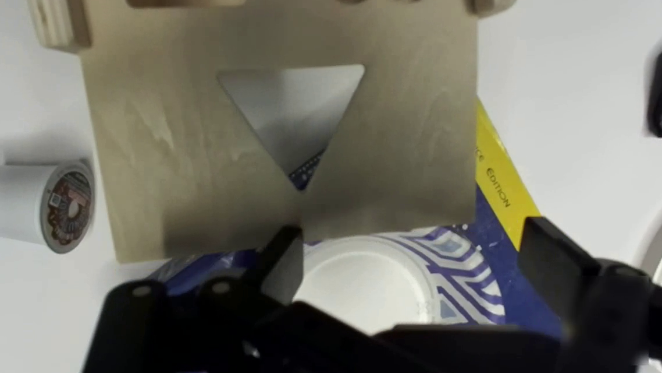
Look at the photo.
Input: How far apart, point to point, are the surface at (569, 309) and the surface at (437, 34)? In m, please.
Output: Approx. 0.094 meters
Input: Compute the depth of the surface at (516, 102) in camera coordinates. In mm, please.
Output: Approx. 291 millimeters
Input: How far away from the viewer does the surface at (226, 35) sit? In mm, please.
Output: Approx. 131 millimeters
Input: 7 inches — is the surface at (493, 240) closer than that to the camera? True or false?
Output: False
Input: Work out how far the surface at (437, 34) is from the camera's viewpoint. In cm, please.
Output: Approx. 14.0 centimeters
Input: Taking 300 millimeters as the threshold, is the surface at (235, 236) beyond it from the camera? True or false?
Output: False
